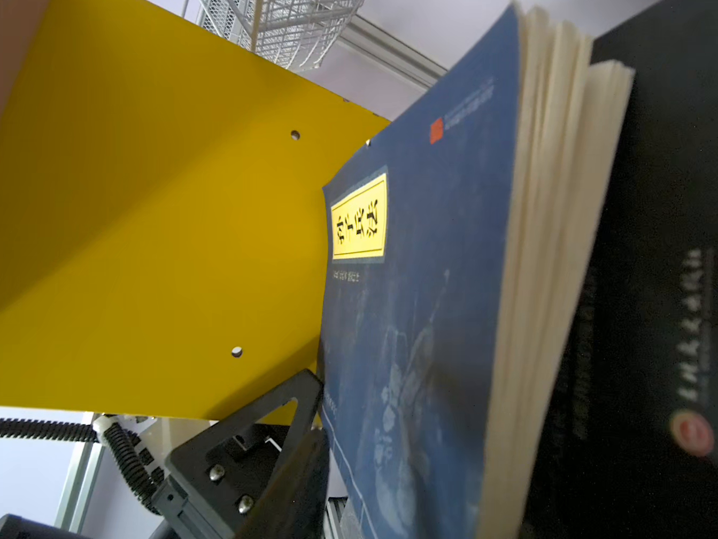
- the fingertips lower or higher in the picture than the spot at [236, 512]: higher
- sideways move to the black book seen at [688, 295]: right by 5 cm
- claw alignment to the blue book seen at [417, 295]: right by 1 cm / up by 3 cm
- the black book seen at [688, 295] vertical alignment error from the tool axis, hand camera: up by 5 cm
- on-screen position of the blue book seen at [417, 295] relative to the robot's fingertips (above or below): above
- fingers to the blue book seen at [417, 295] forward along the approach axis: 2 cm
